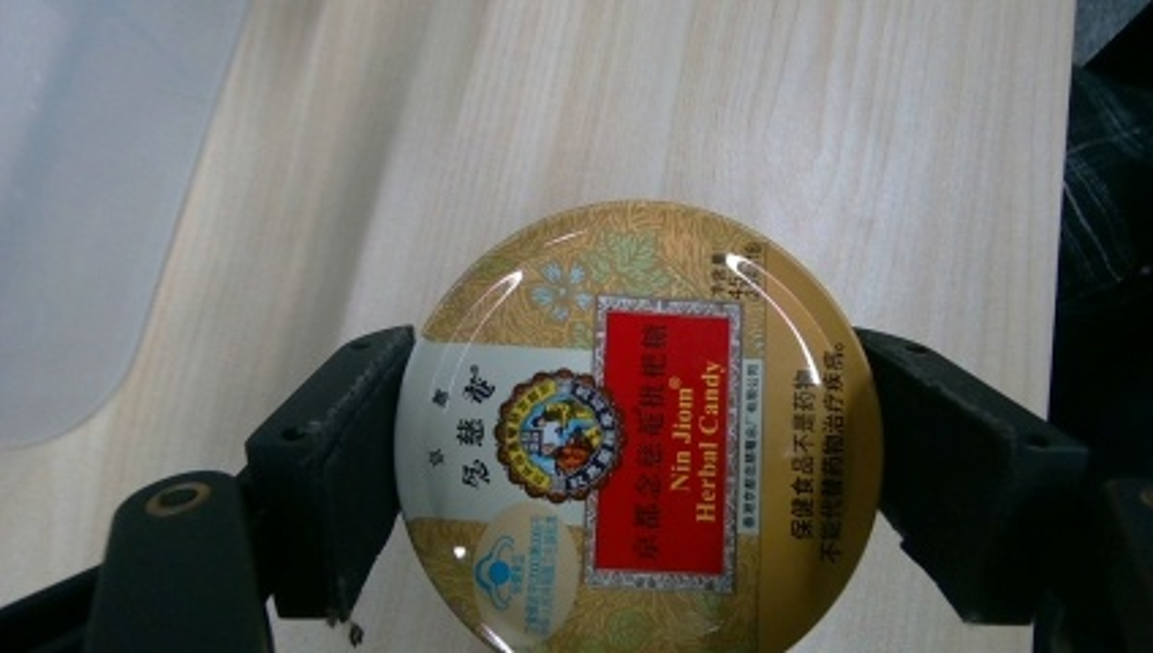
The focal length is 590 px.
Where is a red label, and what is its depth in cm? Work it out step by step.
Pixel: (662, 518)
Opposite edges: (661, 573), (671, 315)
Size in the image = √((671 − 661)² + (573 − 315)²) = 258 px
Real size ≈ 3.5 cm
Distance = focal length × real size / size in the image = 590 × 3.5 / 258 = 8.0 cm
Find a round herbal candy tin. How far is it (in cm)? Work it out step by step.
Pixel: (637, 417)
Opposite edges: (398, 425), (879, 425)
Size in the image = 879 − 398 = 481 px
Real size ≈ 6.8 cm
Distance = focal length × real size / size in the image = 590 × 6.8 / 481 = 8.3 cm
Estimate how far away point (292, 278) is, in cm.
14.5
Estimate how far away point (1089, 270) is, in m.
0.221
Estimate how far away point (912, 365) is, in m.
0.084
